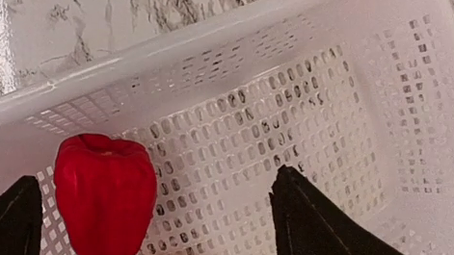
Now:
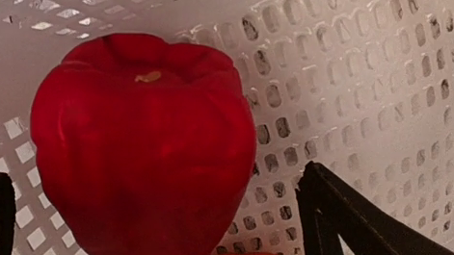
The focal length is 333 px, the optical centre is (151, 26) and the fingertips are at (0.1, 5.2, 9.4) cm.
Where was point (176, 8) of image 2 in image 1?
[115, 121]
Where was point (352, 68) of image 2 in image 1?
[215, 151]
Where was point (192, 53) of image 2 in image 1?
[123, 144]
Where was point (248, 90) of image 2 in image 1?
[154, 164]
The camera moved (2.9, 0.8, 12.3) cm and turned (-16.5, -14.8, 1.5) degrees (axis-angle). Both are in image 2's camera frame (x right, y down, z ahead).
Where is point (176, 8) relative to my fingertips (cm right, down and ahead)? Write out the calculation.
In image 1: (115, 121)
Lens distortion: too large to triangulate
Depth by eye ≈ 12.3 cm
Right of the camera = (x - centre x) · depth / focal length = (176 - 151) · 12.3 / 333 = 0.9 cm
Down from the camera = (y - centre y) · depth / focal length = (8 - 26) · 12.3 / 333 = -0.7 cm
From the fingertips = (right, down, depth) - fingertips = (0.9, -0.7, 12.3) - (0.1, 5.2, 9.4) = (0.8, -5.9, 2.9) cm
Between the fingers? no
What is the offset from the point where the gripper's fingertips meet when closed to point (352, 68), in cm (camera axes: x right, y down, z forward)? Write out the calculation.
In image 1: (215, 151)
Lens distortion: too large to triangulate
Depth by eye ≈ 12.8 cm
Right of the camera ≈ 8.9 cm
Down from the camera ≈ 1.9 cm
From the fingertips = (right, down, depth) - fingertips = (8.9, 1.9, 12.8) - (0.1, 5.2, 9.4) = (8.8, -3.3, 3.4) cm
Between the fingers? no
